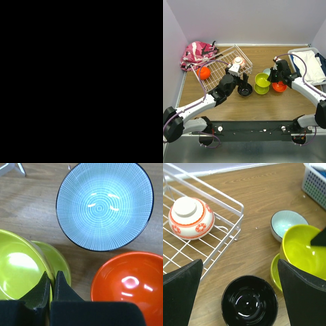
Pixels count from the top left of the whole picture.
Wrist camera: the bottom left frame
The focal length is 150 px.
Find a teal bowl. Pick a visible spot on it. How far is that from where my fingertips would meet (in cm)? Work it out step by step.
Where the fingertips would meet: at (54, 274), depth ≈ 14.9 cm
Teal bowl: at (103, 205), depth ≈ 21.7 cm
Forward = object depth − fingertip depth = 21.7 − 14.9 = 6.8 cm
Right of the fingertips ≈ 6.9 cm
Down from the fingertips ≈ -9.2 cm
Total distance = √(forward² + right² + down²) = √(6.8² + 6.9² + (-9.2)²) = 13.4 cm
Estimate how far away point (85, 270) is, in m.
0.25
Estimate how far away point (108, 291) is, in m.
0.21
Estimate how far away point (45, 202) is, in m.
0.26
